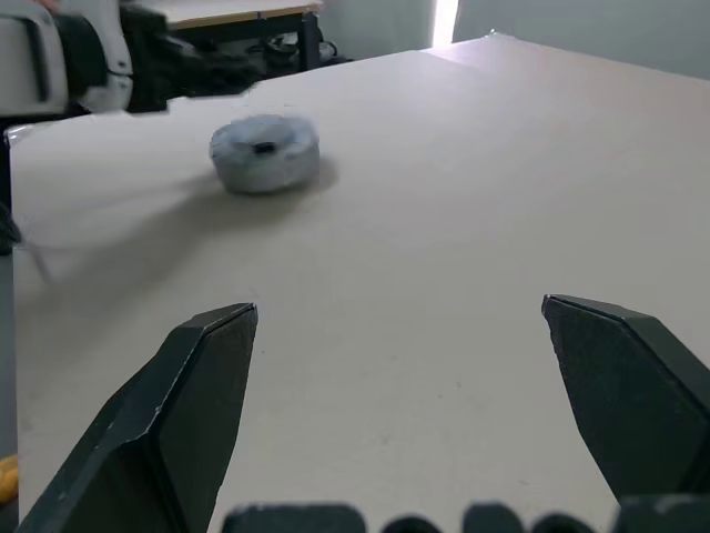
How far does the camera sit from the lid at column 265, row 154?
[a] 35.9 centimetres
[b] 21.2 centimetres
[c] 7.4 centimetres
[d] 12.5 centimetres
a
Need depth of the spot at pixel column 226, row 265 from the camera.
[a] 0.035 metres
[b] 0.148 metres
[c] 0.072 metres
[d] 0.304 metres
d
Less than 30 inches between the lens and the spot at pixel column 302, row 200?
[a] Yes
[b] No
a
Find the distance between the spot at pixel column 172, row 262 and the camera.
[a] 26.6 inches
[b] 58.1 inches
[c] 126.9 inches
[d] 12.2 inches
d
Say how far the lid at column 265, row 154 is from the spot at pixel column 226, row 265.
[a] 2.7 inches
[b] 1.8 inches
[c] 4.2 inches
c
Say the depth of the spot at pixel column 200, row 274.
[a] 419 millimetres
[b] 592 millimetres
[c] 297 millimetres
c
